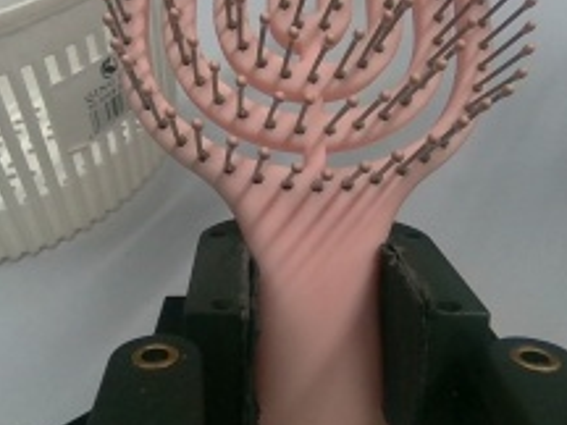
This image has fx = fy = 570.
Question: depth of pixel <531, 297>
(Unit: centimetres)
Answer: About 22.0 centimetres.

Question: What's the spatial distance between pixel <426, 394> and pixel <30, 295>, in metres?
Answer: They're about 0.180 metres apart.

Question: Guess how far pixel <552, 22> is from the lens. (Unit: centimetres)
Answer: I'd estimate 37.4 centimetres.

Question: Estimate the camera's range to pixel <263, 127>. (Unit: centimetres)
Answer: I'd say 7.8 centimetres.

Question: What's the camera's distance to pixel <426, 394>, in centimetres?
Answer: Depth: 7.2 centimetres.

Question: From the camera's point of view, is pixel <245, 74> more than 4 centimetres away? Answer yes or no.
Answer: yes

